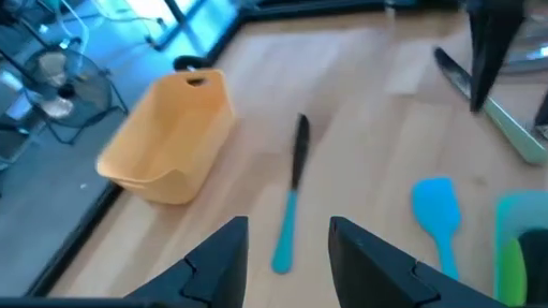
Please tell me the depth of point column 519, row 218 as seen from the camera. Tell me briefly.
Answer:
The depth is 28.8 cm.
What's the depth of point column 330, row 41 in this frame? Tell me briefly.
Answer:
60.4 cm.
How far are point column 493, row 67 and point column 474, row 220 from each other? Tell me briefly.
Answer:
Approximately 15.2 cm.
